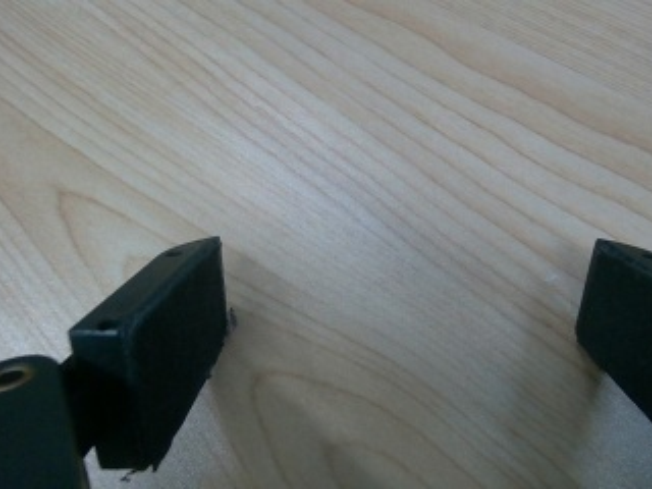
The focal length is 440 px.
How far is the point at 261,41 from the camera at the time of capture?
5.83 inches

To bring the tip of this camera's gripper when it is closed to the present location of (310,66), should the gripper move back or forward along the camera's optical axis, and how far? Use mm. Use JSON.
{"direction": "forward", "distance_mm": 30}

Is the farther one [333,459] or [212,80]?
[212,80]

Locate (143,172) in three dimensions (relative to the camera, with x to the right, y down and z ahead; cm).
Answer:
(-5.0, -2.0, 12.6)

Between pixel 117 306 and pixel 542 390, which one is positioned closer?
pixel 117 306

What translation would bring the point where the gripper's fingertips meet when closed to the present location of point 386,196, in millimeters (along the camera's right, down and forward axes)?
(-1, -21, 5)

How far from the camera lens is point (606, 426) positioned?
0.284ft

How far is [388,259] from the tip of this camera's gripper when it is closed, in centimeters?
0.6

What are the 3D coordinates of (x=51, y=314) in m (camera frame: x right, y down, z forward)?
(-0.064, 0.017, 0.108)

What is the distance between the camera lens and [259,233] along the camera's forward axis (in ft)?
0.374

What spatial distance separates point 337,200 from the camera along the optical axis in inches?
4.60

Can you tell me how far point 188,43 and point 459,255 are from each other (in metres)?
0.113

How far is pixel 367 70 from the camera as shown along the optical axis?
139mm

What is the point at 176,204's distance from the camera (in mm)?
120

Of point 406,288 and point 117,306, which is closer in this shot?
point 117,306

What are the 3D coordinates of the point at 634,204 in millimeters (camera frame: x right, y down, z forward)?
(81, -10, 110)

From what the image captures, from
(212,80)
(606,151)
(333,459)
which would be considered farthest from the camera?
(212,80)

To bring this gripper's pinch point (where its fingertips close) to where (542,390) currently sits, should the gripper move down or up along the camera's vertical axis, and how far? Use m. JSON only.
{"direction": "down", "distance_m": 0.023}

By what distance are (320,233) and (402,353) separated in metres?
0.036

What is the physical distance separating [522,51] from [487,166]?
0.049 m

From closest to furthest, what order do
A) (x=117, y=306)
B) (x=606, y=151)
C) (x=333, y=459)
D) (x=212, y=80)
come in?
(x=117, y=306) → (x=333, y=459) → (x=606, y=151) → (x=212, y=80)

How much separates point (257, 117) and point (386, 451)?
0.096 m

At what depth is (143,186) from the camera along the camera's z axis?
12.3 centimetres

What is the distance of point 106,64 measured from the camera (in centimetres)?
14.7

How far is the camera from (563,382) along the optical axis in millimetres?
91

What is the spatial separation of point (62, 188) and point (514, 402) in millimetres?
126
